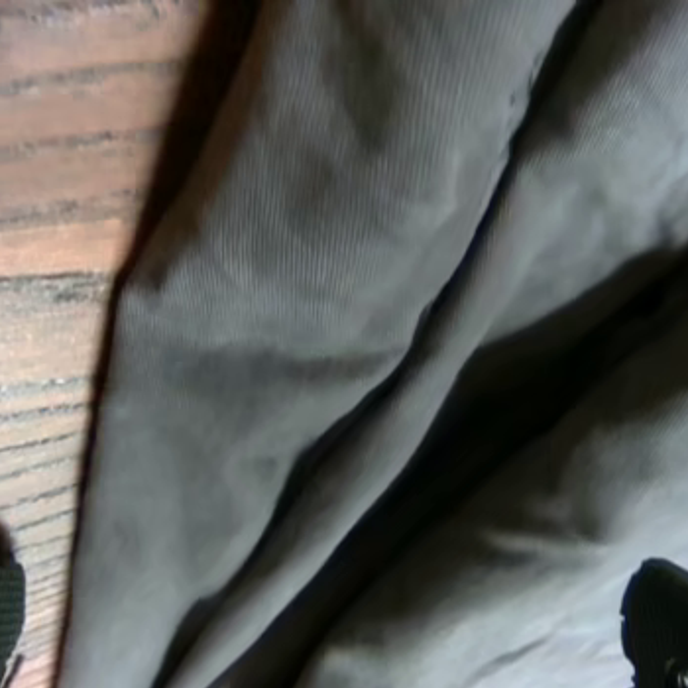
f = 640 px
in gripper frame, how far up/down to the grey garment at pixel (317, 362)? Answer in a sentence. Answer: The up/down move of the end effector in its own frame that lines it up with the grey garment at pixel (317, 362) is 3.2 cm up.
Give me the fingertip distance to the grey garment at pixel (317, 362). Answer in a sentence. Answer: The separation between the fingertips and the grey garment at pixel (317, 362) measures 3.3 cm.
